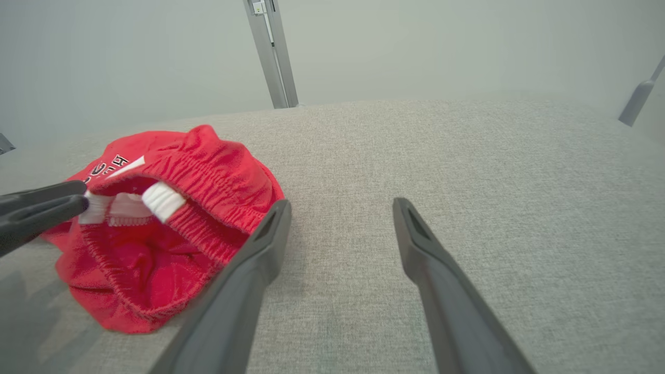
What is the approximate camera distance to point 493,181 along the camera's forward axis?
21.7 cm

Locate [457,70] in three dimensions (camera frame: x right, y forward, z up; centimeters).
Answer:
(32.3, 64.7, 29.9)

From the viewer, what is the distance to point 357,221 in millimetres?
198

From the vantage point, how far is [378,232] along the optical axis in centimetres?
18.9

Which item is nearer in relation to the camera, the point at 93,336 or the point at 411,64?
the point at 93,336

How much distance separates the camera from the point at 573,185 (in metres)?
0.204

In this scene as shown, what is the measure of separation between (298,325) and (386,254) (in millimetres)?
71

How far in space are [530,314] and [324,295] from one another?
118mm

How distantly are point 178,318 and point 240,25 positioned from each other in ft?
2.146

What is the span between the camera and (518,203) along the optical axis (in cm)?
19.6

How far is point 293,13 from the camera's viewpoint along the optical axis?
1.924 feet

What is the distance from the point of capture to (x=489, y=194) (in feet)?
0.676

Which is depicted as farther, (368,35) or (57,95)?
(57,95)

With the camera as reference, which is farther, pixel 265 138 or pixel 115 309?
pixel 265 138

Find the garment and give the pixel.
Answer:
(172, 223)

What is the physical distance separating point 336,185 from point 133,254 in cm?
16.0

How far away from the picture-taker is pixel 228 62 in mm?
652

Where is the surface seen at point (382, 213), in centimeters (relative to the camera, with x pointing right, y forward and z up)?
(4.0, 20.1, -2.1)
